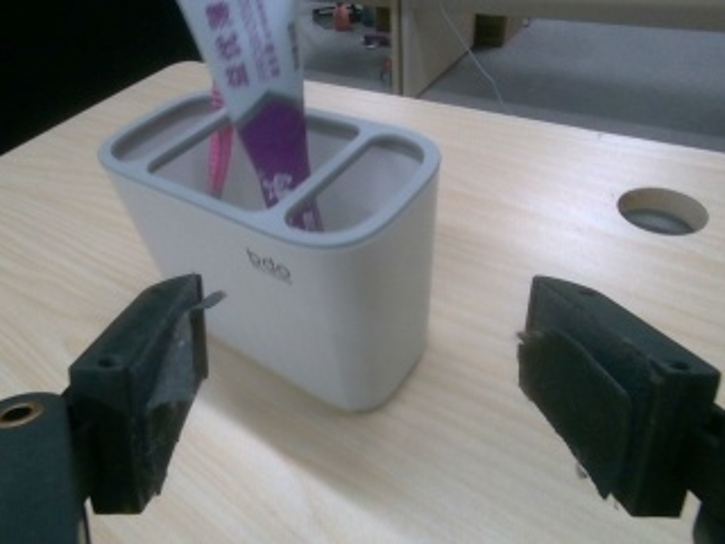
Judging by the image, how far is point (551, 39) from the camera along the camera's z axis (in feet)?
7.041

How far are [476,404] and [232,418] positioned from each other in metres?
0.119

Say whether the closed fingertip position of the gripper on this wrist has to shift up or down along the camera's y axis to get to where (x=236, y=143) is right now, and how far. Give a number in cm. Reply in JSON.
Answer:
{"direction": "up", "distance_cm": 7.2}

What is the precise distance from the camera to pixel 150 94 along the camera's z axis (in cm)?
53.1

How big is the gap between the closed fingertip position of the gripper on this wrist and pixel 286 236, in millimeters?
56

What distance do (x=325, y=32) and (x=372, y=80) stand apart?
0.630 metres

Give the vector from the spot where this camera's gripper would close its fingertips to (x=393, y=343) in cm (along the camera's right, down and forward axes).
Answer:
(1.4, 2.4, 10.1)

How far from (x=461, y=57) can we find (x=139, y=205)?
2.099 meters

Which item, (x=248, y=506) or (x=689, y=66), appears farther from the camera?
(x=689, y=66)

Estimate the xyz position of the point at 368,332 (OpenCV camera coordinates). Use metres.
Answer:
(0.002, 0.023, 0.193)

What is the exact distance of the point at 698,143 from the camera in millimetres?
1531

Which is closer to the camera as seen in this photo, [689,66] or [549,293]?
[549,293]

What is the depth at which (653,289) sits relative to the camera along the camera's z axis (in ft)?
0.940

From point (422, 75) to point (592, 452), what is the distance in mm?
1917

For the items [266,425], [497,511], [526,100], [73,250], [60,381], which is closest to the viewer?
[497,511]

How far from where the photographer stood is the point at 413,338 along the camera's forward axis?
9.12 inches

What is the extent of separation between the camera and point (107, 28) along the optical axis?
2.925 ft

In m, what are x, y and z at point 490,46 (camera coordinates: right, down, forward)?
(0.540, -0.962, 2.149)

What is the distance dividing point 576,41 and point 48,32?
2.010m

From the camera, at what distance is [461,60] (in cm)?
206.9

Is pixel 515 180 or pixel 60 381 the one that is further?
pixel 515 180

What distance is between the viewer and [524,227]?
1.085 ft

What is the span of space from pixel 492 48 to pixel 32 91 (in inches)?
72.39

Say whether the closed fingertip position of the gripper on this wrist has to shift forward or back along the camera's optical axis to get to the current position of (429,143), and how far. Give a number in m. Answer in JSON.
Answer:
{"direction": "forward", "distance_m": 0.082}

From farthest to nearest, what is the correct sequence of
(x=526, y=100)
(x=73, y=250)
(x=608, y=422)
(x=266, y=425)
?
(x=526, y=100) > (x=73, y=250) > (x=266, y=425) > (x=608, y=422)

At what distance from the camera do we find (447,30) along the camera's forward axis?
188.3 cm

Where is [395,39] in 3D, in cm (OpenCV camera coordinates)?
(10.6, -77.7, 165.8)
